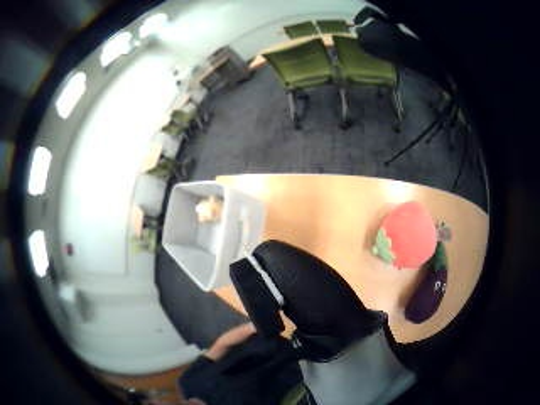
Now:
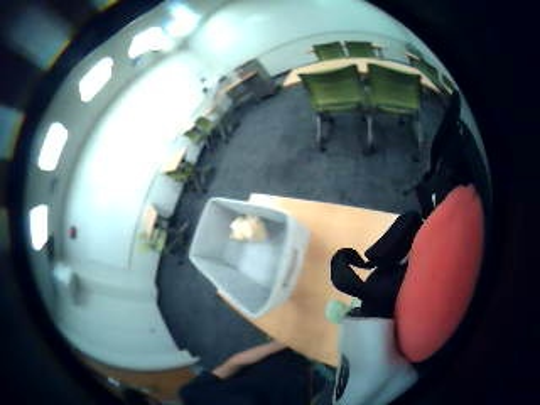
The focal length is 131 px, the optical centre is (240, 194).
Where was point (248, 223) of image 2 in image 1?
[209, 204]
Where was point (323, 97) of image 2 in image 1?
[291, 74]
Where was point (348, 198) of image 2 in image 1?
[325, 171]
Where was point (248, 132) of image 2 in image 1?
[225, 119]
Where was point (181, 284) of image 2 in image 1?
[178, 279]
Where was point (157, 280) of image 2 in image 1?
[156, 280]
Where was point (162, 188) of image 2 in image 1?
[146, 187]
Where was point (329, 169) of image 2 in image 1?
[306, 146]
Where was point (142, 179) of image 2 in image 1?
[126, 181]
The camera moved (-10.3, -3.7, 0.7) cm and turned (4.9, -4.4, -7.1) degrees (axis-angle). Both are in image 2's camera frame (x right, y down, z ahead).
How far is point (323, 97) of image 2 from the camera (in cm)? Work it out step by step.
Same point in image 1: (291, 74)
Lens distortion: too large to triangulate
Depth ≈ 80.1 cm
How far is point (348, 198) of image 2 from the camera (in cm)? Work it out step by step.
Same point in image 1: (325, 171)
Lens distortion: too large to triangulate
Depth ≈ 88.8 cm
